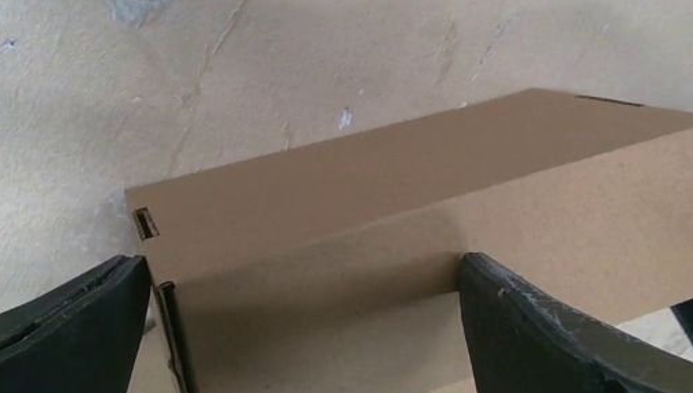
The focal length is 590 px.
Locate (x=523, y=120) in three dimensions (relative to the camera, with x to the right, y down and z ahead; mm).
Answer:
(64, -27, 212)

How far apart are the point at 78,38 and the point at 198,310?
0.105m

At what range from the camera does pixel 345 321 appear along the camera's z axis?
0.141 metres

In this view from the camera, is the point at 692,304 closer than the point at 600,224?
No

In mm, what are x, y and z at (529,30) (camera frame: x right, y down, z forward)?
(81, -73, 256)

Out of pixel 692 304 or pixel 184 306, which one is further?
pixel 692 304

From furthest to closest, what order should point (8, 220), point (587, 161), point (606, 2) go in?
1. point (606, 2)
2. point (8, 220)
3. point (587, 161)

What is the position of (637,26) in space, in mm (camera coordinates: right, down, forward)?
(142, -83, 284)

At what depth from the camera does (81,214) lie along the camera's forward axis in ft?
0.652

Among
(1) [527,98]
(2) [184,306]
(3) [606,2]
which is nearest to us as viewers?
(2) [184,306]

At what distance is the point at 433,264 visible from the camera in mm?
147

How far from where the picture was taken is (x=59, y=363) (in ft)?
0.324

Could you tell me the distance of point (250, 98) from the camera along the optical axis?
21.1 centimetres

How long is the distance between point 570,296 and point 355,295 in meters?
0.065

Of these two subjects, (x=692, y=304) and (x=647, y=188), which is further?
(x=692, y=304)

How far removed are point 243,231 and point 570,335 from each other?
0.272 feet

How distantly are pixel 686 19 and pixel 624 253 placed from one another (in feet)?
0.629

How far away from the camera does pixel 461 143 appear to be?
19.5cm

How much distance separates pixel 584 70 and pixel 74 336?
25.1 centimetres

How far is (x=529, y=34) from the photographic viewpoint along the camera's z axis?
0.842 feet

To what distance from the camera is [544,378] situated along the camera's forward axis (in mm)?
93

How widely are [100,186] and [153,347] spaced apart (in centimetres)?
6.6

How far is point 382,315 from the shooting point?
0.144 metres
